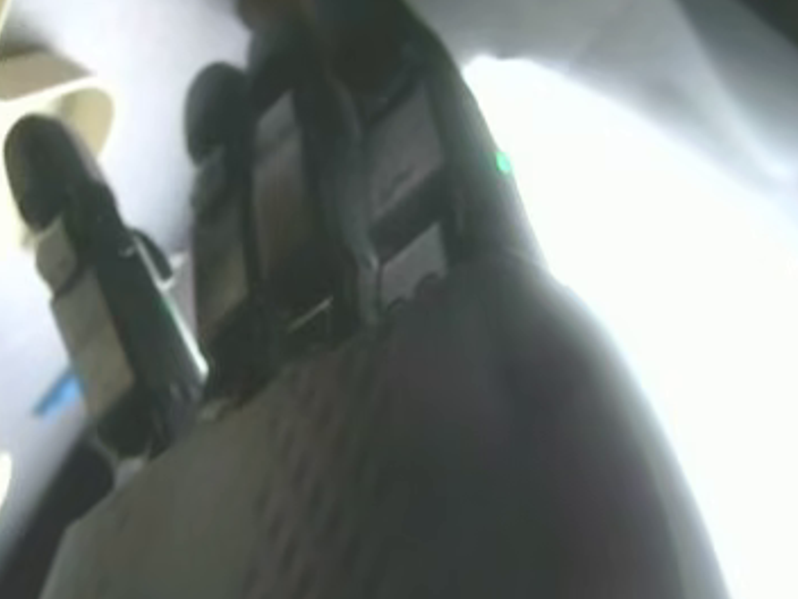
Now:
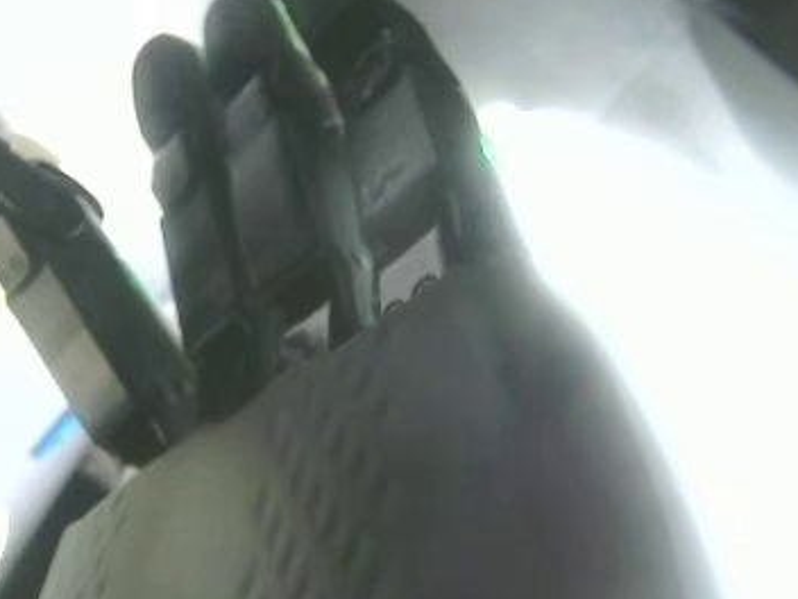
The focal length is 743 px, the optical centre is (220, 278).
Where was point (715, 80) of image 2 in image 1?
[692, 27]
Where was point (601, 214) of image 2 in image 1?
[586, 165]
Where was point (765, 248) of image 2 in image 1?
[744, 194]
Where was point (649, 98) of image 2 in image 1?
[629, 47]
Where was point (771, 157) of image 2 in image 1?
[748, 102]
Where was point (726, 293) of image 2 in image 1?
[708, 241]
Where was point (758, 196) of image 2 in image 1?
[736, 141]
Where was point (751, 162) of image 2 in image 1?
[728, 107]
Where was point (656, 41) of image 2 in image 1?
out of view
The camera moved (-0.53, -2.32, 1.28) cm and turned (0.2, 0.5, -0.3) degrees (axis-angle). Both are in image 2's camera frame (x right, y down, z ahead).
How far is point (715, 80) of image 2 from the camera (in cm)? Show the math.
Same point in image 1: (692, 27)
Lens distortion: small
Without the rotation = (692, 27) rotated by (-0.2, -0.5, 0.3) degrees = (684, 34)
Parallax in y = 34 - 80 = -46 px
Pixels from centre = 34 - 278 = -244 px
Depth = (focal length × move down - pixels from centre × move ahead) / parallax = (743 × (-2.32) - (-244) × 1.28) / (-46) = (-1723.76 - (-312.32)) / (-46) = -1411.44 / (-46) = 30.7 cm
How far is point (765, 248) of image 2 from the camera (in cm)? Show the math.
Same point in image 1: (744, 194)
Lens distortion: small
Without the rotation = (744, 194) rotated by (-0.2, -0.5, 0.3) degrees = (735, 200)
Parallax in y = 200 - 248 = -48 px
Pixels from centre = 200 - 278 = -78 px
Depth = (focal length × move down - pixels from centre × move ahead) / parallax = (743 × (-2.32) - (-78) × 1.28) / (-48) = (-1723.76 - (-99.84)) / (-48) = -1623.92 / (-48) = 33.8 cm
